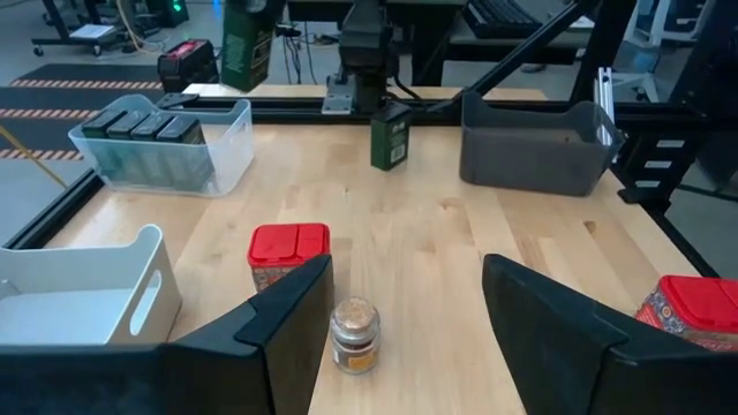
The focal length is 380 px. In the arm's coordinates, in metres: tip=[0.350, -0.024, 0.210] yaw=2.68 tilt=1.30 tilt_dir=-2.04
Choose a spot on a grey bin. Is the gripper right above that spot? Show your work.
Grey bin: at (536, 151)
Spot straight below the gripper: below the picture
Gap right in the picture ≈ 0.197 m
Gap up in the picture ≈ 0.346 m
Picture right, in the arm's axes = (cos(yaw), sin(yaw)) = (cos(2.68), sin(2.68)) = (-0.895, 0.445)
Picture up, in the arm's axes = (-sin(yaw), cos(yaw)) = (-0.445, -0.895)
Move = gap right × picture right + gap up × picture up = 0.197 × (-0.895, 0.445) + 0.346 × (-0.445, -0.895) = (-0.330, -0.222) m
New position = tip + move = (0.350, -0.024) + (-0.330, -0.222) = (0.020, -0.246) m
Length of the move = √((-0.330)² + (-0.222)²) = 0.398 m
Lined up (within 0.02 m)? 0.398 ≥ 0.02, so no
